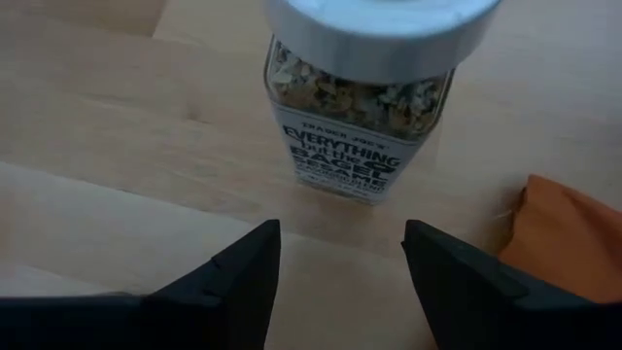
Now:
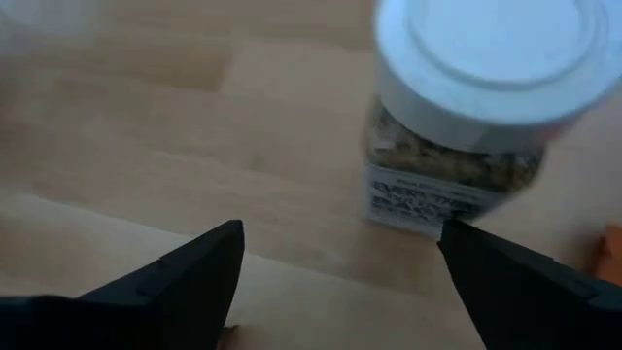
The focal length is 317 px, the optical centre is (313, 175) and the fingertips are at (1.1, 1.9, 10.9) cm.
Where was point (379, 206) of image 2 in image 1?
[300, 158]
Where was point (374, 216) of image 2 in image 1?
[298, 170]
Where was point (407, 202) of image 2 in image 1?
[322, 153]
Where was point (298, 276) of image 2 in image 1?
[238, 230]
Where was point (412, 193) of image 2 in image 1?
[323, 141]
